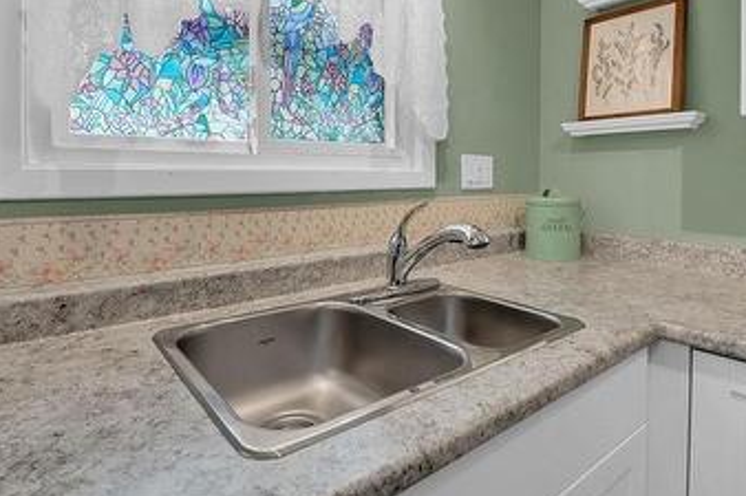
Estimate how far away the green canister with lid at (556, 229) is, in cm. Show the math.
Edges: (549, 189), (549, 261)
Actual size ≈ 24.5 cm
Size in the image = 261 - 189 = 72 px
Focal length ≈ 460 px
Distance from the camera = focal length · actual size / size in the image = 460 · 24.5 / 72 = 156.5 cm
